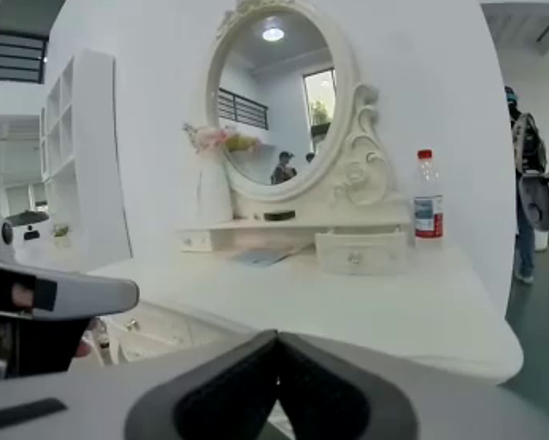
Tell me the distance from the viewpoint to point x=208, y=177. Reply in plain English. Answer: It's 72.7 cm away.
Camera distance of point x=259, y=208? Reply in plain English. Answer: About 75.4 cm.
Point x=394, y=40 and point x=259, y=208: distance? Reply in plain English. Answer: Around 61.8 cm.
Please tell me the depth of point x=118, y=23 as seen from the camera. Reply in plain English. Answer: 109.3 cm or so.
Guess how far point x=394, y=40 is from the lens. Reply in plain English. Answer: That's 49.3 cm.
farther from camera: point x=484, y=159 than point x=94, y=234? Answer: no
